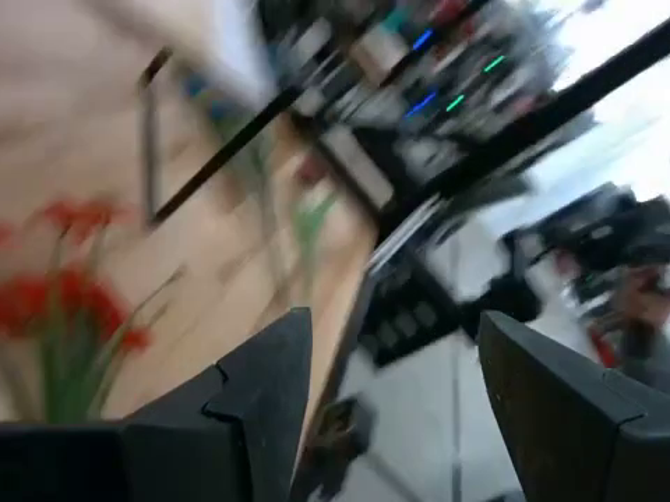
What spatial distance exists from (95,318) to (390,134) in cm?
52.0

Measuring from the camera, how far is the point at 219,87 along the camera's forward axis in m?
0.298

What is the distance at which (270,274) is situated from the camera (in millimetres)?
479

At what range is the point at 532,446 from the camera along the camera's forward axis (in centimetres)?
8.1

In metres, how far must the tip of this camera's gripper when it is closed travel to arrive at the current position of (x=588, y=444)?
0.050

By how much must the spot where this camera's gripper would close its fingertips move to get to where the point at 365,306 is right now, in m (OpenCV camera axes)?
(0.024, 0.053, 0.493)

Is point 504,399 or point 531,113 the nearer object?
point 504,399

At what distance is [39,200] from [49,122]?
7.9cm

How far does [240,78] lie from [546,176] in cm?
531.4

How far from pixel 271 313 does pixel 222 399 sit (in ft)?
1.276

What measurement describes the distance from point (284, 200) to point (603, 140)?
5.088m

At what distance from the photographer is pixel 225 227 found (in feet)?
1.510

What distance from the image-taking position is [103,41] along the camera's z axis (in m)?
0.466

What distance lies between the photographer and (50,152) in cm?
34.7

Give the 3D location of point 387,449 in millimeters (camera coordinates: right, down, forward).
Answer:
(228, 862, 1936)

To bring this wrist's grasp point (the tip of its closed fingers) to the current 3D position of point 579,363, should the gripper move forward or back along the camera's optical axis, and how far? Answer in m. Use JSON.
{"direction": "back", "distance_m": 0.034}

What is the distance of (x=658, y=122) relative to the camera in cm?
434.0

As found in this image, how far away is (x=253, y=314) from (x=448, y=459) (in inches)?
88.50

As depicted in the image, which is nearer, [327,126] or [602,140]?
[327,126]

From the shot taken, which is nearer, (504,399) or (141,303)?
(504,399)

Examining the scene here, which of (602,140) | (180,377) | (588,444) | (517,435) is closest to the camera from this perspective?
(588,444)

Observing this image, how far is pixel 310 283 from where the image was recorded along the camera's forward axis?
20.85 inches

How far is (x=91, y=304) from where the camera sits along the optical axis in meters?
0.285

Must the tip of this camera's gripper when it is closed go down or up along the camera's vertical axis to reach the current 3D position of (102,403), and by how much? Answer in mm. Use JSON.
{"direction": "down", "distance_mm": 72}

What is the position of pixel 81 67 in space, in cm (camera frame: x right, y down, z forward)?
(-22.9, -16.6, 42.0)

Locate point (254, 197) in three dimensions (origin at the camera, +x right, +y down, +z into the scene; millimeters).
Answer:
(-93, -63, 534)

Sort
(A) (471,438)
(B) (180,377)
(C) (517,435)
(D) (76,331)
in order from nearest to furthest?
(C) (517,435)
(D) (76,331)
(B) (180,377)
(A) (471,438)
